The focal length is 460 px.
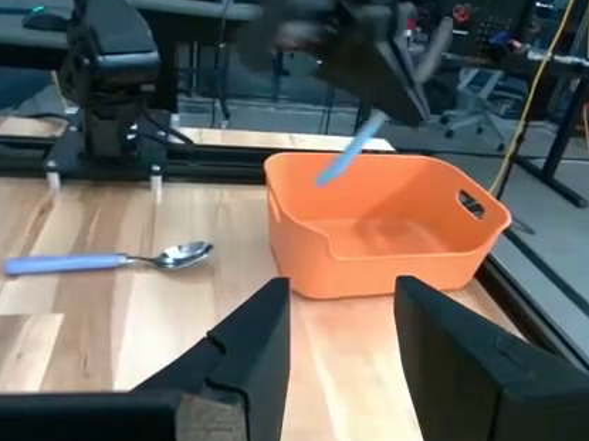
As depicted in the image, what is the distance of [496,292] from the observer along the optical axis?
0.421 metres

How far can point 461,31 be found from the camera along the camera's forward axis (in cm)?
200.7

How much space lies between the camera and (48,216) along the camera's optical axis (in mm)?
446

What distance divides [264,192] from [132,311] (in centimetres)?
23.8

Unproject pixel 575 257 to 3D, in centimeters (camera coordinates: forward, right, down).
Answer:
(222.8, 138.5, 18.2)

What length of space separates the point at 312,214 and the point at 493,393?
427 millimetres

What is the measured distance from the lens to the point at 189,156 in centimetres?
56.4

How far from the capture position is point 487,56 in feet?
6.885

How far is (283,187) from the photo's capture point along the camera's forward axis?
0.453m

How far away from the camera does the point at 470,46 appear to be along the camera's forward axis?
6.727 ft

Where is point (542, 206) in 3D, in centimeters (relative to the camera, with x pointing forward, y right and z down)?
(271.2, 148.6, -8.5)

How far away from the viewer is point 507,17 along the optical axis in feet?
6.694

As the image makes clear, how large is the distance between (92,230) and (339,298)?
239 millimetres

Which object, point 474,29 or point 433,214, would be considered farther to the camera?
point 474,29

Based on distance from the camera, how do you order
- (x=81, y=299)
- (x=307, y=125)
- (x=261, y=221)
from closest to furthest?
(x=81, y=299)
(x=261, y=221)
(x=307, y=125)

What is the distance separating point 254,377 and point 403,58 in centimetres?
27.0

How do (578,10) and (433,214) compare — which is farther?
(578,10)
